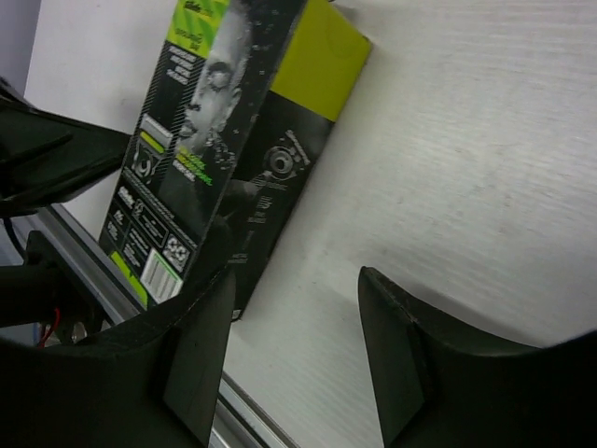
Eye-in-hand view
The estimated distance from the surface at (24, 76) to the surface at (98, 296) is 40.4 cm.
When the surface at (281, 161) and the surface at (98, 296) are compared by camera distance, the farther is the surface at (98, 296).
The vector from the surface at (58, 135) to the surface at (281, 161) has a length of 14.9 cm.
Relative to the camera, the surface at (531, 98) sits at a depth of 14.5 cm.
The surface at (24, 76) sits 54.2 cm from the camera.
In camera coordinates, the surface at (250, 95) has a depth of 16.2 cm.
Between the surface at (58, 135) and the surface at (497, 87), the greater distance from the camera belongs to the surface at (58, 135).
